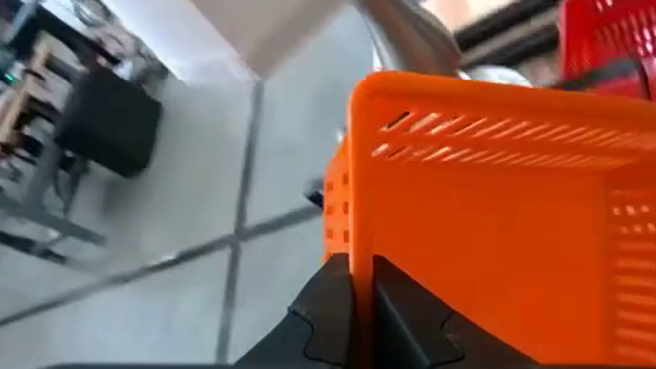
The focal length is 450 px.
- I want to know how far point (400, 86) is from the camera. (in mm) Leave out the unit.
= 96
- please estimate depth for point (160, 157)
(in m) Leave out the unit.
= 3.107
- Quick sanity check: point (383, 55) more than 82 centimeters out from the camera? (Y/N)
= N
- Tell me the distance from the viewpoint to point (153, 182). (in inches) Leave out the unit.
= 117.5
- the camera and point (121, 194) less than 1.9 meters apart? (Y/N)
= N
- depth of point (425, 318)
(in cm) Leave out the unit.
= 7.0
